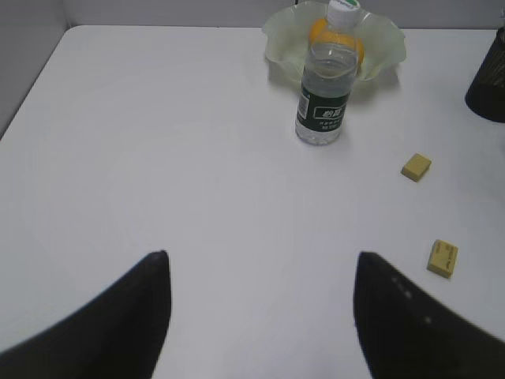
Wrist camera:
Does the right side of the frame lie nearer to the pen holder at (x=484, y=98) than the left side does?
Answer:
yes
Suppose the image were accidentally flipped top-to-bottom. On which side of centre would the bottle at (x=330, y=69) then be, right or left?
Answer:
right
